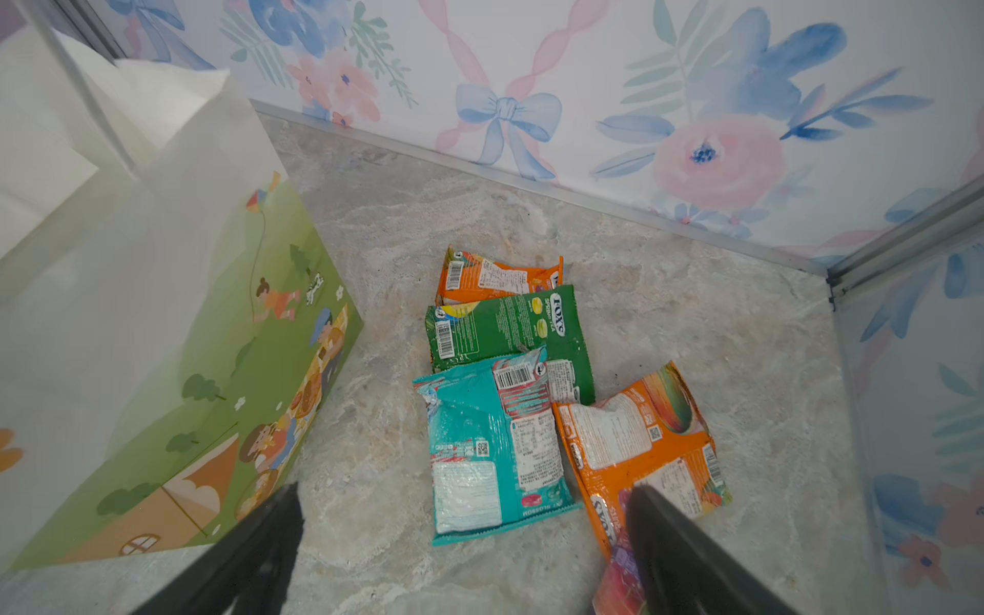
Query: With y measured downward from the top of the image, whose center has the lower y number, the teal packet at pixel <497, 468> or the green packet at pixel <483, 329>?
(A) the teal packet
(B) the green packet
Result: B
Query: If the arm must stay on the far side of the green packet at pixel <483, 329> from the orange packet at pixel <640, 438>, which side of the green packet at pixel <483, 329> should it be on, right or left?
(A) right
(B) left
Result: B
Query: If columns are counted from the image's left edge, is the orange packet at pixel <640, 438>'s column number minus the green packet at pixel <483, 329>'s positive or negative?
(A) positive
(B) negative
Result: A
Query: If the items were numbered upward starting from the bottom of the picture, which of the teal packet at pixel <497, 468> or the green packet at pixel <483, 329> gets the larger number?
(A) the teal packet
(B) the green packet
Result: B
